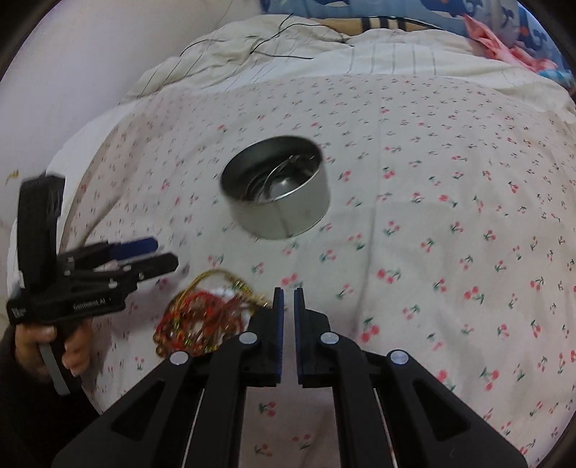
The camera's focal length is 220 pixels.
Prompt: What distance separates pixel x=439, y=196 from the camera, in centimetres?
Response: Its depth is about 16.5 cm.

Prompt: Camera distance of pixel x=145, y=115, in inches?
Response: Estimated at 15.4 in.

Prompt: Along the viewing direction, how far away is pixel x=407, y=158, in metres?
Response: It's roughly 0.205 m from the lens.

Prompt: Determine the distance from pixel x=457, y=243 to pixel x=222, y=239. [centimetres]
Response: Somewhere around 21.8 cm.

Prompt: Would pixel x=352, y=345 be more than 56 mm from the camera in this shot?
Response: Yes

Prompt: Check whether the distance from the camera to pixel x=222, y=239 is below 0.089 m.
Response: No

